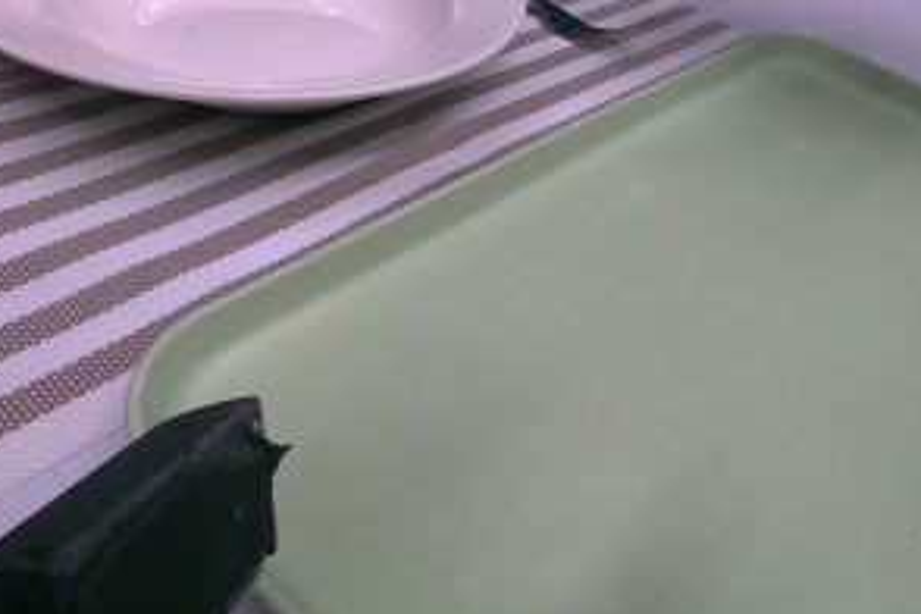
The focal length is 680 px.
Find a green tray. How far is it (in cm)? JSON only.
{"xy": [612, 377], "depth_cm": 19.9}
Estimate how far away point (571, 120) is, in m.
0.291
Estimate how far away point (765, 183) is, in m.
0.281
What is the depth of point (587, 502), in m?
0.171
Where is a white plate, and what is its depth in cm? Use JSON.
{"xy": [227, 54], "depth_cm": 26.9}
